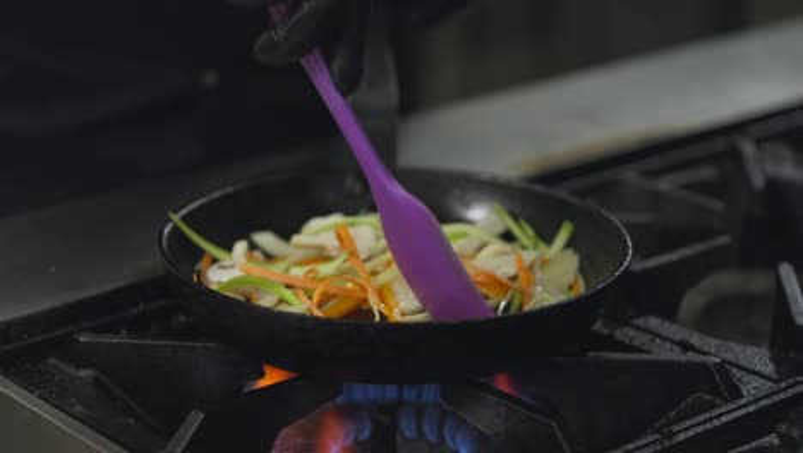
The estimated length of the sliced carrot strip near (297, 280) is 2.9 inches.
